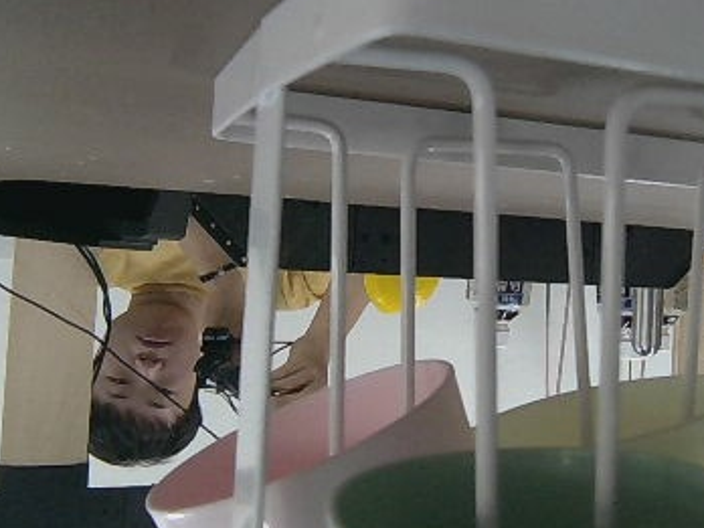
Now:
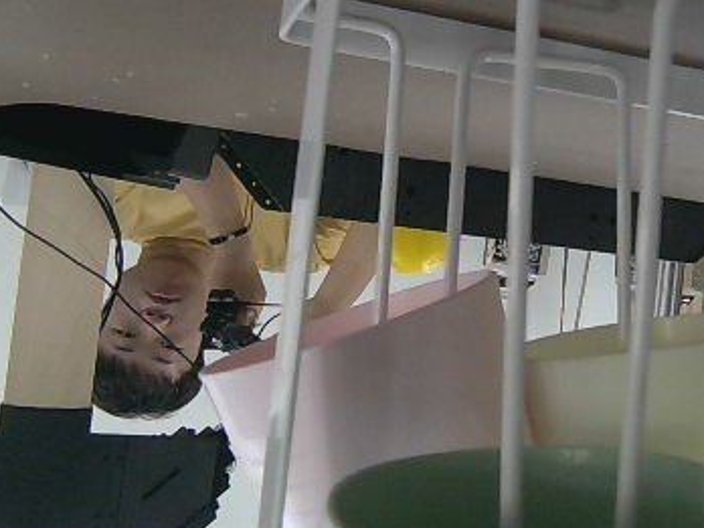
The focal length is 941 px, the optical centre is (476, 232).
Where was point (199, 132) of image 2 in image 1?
[171, 198]
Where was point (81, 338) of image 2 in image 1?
[73, 394]
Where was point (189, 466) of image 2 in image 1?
hidden
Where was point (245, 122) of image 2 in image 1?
[215, 186]
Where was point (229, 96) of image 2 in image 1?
[194, 169]
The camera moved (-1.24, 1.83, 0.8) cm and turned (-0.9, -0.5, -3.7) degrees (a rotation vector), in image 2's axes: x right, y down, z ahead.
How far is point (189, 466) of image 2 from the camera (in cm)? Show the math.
Match in image 1: hidden, so can't triangulate
Depth by eye ≈ 116.2 cm
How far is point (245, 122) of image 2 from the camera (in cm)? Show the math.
Match in image 1: (215, 186)
Lens distortion: small
Without the rotation = (215, 186) rotated by (0.9, 0.5, 3.7) degrees = (228, 155)
Parallax in y = 155 - 122 = 33 px
Pixels from centre = 155 - 232 = -77 px
Depth = (focal length * move down - pixels from centre * move ahead) / parallax = (941 * 1.83 - (-77) * 0.8) / 33 = (1722.03 - (-61.6)) / 33 = 1783.63 / 33 = 54.0 cm
